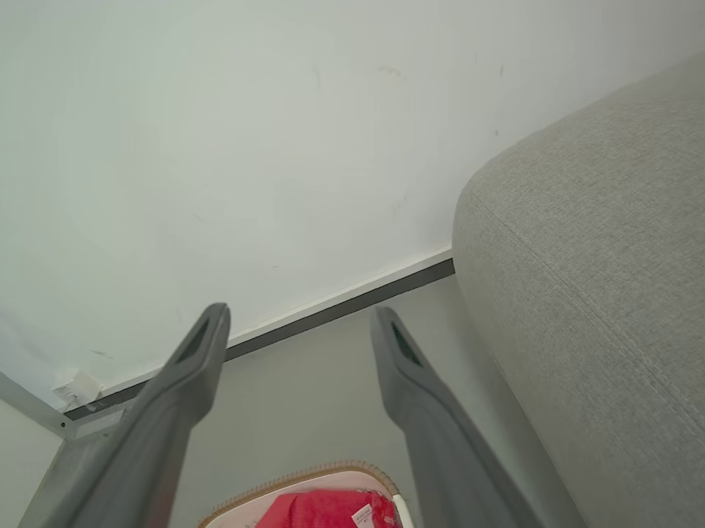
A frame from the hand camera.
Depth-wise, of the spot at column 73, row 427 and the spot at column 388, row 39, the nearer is the spot at column 388, row 39.
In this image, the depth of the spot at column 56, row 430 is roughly 75.4 centimetres.
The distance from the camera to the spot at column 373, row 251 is 77.9 centimetres.
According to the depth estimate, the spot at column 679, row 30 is 61.7 centimetres from the camera.
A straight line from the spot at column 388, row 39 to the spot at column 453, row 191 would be 28.6 centimetres long.
